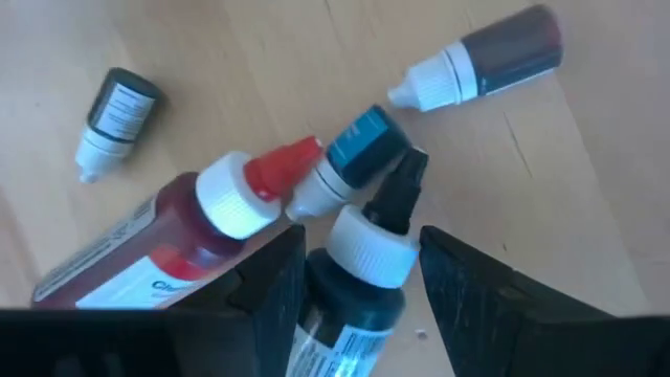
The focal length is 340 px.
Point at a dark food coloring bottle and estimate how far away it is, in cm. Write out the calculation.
Pixel: (510, 51)
Endpoints: (463, 37), (488, 94)
Size in the image = sqrt((488 - 463)^2 + (94 - 37)^2) = 62 px
True size: about 1.8 cm
Distance from the camera = focal length * true size / size in the image = 340 * 1.8 / 62 = 9.9 cm
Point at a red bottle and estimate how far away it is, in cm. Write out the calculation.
Pixel: (182, 235)
Endpoints: (154, 196), (210, 270)
Size in the image = sqrt((210 - 154)^2 + (270 - 196)^2) = 93 px
True size: about 2.9 cm
Distance from the camera = focal length * true size / size in the image = 340 * 2.9 / 93 = 10.6 cm
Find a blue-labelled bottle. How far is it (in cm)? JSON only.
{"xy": [373, 141], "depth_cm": 9.5}
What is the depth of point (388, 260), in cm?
8.8
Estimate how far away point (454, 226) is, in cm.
11.4
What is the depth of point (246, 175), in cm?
9.9
